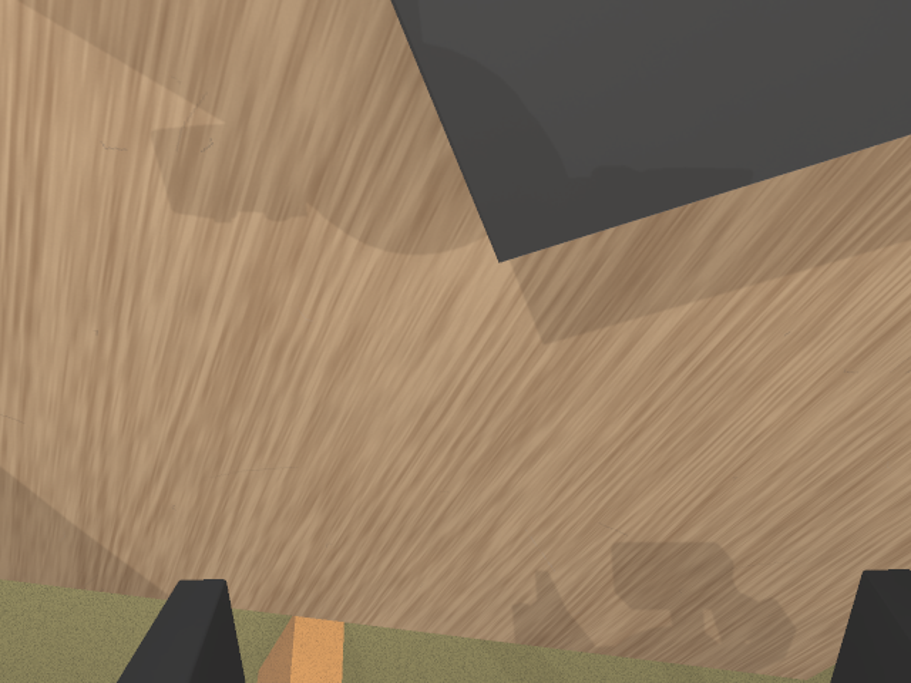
Relative to the gripper's fingertips, point (785, 13) is positioned 6 cm to the right, 6 cm up and 10 cm forward.
The distance from the fingertips to point (275, 377) is 20 cm.
The distance from the camera to point (514, 212) is 18 cm.
In tool coordinates, the vertical delta from the gripper's pointing axis to point (514, 212) is 2 cm up.
